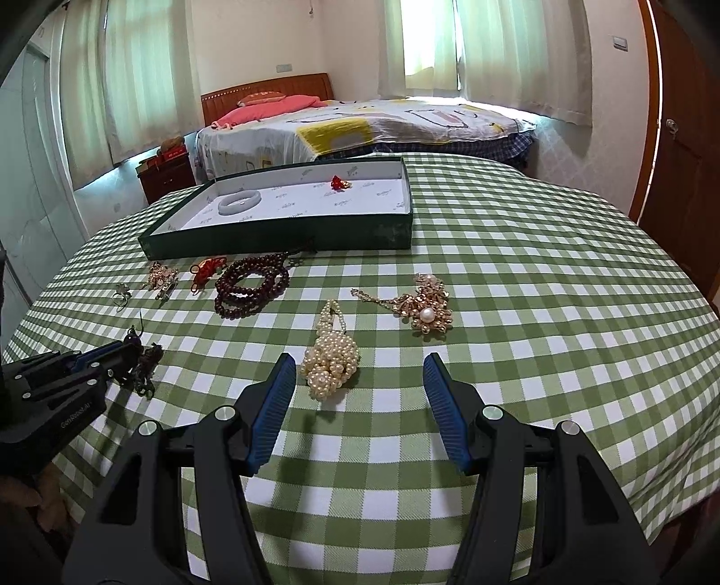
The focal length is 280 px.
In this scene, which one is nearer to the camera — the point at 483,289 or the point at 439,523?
the point at 439,523

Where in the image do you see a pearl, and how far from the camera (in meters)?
(425,306), 0.178 meters

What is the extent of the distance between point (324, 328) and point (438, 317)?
2.84 inches

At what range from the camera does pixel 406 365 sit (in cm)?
15.4

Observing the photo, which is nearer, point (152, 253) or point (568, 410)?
point (568, 410)

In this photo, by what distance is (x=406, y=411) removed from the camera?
0.432ft

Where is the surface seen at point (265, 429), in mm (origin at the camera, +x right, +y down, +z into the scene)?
(-29, 43, 75)

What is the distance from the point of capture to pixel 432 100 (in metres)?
1.546

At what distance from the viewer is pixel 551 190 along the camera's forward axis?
37.5 centimetres

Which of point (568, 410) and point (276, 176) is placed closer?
point (568, 410)

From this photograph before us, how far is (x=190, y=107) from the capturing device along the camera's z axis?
165.8 centimetres

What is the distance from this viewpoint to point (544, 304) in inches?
7.05

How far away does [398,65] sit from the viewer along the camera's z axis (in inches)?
62.40

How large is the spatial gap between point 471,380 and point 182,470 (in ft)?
0.555

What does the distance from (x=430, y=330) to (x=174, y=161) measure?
7.662ft

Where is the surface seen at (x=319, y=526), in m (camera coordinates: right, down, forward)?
(-0.018, 0.103, 0.087)

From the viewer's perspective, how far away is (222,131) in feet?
4.727

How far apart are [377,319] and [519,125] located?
5.215ft
